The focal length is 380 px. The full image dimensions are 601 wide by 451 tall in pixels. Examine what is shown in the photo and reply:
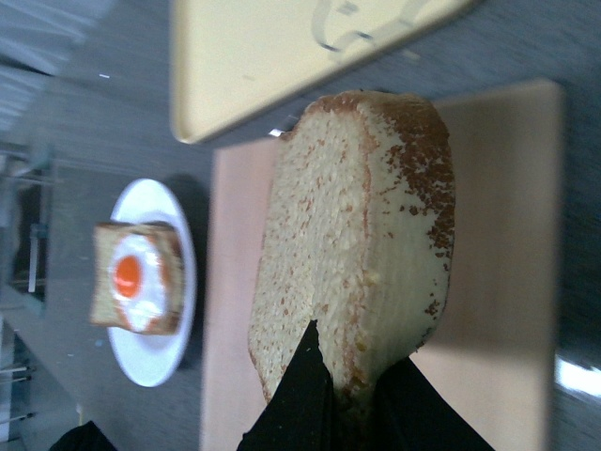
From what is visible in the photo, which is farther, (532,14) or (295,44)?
(295,44)

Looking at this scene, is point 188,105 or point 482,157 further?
point 188,105

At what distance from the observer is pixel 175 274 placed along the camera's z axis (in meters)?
0.323

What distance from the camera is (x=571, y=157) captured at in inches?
5.52

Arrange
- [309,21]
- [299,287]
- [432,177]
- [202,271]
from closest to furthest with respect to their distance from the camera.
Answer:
[432,177], [299,287], [309,21], [202,271]

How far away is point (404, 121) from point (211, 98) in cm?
31.4

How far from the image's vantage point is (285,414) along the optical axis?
6.2cm

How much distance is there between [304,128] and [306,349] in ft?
0.253

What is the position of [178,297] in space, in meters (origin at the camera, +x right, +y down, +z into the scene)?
(-0.106, 0.058, 0.324)

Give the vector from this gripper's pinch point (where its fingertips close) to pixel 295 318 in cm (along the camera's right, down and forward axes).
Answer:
(-1.0, 0.6, 1.9)

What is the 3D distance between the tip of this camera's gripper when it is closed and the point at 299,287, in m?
0.021

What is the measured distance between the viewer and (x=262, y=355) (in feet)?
0.484

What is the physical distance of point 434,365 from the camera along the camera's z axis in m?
0.165

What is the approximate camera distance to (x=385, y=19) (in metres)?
0.210

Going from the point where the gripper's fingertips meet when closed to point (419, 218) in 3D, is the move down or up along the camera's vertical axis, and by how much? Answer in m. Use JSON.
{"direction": "up", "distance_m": 0.025}

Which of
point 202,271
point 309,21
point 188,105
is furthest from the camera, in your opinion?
point 188,105

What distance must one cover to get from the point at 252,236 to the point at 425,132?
0.677 ft

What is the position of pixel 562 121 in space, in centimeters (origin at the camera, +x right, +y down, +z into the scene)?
(10.0, -4.2, 14.2)

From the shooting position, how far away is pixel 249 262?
271 mm

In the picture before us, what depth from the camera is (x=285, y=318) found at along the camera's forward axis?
0.128m

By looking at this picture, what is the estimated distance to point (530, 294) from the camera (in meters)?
0.142

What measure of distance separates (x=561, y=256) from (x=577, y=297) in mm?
16

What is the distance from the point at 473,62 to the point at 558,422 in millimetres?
160

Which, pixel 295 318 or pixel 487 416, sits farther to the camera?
pixel 487 416

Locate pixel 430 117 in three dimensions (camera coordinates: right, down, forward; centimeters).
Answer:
(2.7, -2.3, 7.6)

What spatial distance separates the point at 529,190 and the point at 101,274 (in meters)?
0.404

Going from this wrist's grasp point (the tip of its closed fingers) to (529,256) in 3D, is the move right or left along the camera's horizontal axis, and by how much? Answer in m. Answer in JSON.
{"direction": "right", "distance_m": 0.079}
